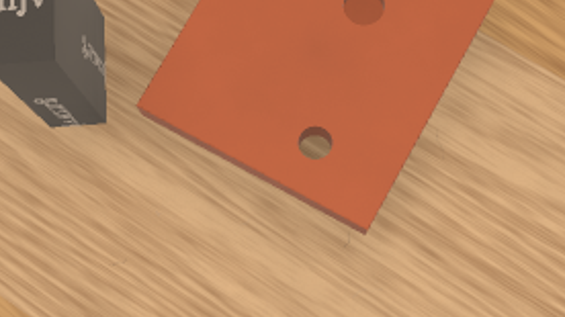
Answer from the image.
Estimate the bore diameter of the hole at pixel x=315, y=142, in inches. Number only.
0.5
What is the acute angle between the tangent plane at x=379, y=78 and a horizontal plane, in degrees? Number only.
0
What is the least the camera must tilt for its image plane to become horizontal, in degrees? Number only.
14
